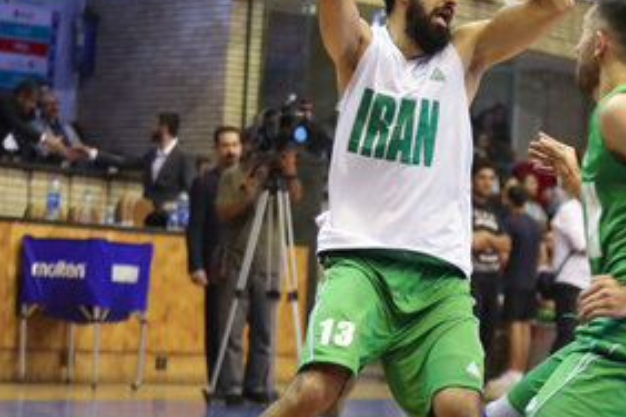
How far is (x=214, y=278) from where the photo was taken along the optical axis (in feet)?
40.6

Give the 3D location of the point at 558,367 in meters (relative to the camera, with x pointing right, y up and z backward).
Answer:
(0.66, -0.43, -4.46)

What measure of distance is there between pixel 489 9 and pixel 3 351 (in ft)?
31.2

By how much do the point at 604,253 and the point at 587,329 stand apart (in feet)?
0.70

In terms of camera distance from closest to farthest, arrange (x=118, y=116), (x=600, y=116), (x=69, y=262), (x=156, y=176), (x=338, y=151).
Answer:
(x=600, y=116) → (x=338, y=151) → (x=69, y=262) → (x=156, y=176) → (x=118, y=116)

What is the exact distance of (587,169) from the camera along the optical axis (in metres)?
4.50

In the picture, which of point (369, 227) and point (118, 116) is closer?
point (369, 227)

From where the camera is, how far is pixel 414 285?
500cm

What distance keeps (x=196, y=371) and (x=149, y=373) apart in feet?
2.02

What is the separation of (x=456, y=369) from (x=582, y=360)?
1.97 ft

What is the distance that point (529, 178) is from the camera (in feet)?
51.0

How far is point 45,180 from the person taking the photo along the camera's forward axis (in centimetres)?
1645

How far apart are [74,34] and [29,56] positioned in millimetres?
629

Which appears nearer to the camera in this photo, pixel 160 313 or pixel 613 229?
pixel 613 229

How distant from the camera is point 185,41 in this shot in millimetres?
19963

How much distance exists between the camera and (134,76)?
20723mm

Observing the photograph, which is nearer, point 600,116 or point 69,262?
point 600,116

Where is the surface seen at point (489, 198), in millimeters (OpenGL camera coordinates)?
(1566, 88, -14824)

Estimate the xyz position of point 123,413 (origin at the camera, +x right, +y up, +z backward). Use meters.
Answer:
(-1.27, -1.38, -11.43)

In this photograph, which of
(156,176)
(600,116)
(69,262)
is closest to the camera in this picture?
(600,116)

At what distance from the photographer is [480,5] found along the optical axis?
2133 cm

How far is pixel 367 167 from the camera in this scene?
199 inches

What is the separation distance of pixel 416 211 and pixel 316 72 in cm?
1437
